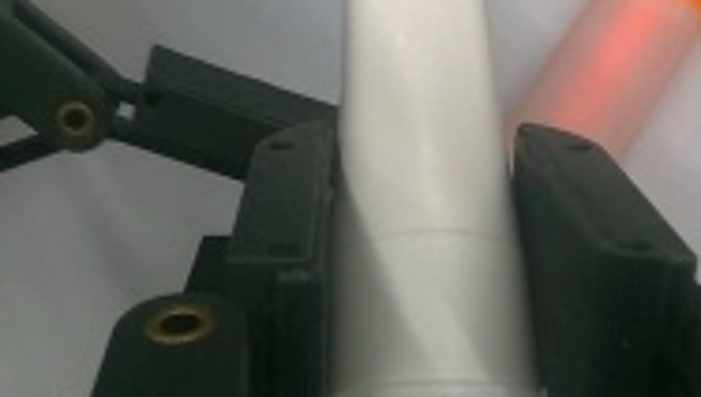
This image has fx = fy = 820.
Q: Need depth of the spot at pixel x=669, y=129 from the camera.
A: 198 mm
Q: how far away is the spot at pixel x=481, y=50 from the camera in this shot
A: 90 mm
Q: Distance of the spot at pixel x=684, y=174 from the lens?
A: 191 mm
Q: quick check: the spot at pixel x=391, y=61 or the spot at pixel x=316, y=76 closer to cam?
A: the spot at pixel x=391, y=61
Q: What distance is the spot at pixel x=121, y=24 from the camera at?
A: 227 mm
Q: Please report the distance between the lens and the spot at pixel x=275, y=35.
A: 221 mm
